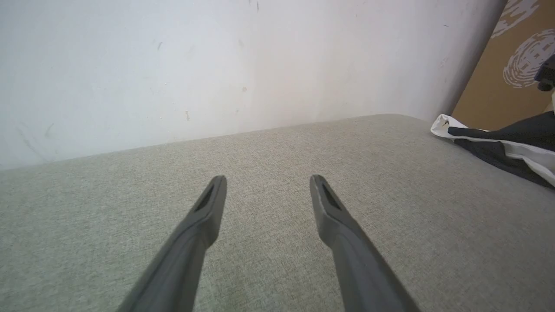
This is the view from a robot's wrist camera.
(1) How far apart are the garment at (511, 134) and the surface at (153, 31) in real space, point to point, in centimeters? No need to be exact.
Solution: approx. 57 cm
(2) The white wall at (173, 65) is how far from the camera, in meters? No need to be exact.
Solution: approx. 0.39 m
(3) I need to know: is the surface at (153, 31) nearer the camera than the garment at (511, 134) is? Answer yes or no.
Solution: no
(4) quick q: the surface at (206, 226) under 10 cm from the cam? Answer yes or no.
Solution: yes
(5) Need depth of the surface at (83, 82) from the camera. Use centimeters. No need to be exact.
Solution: approx. 34 cm
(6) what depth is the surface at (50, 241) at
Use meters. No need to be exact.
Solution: approx. 0.15 m
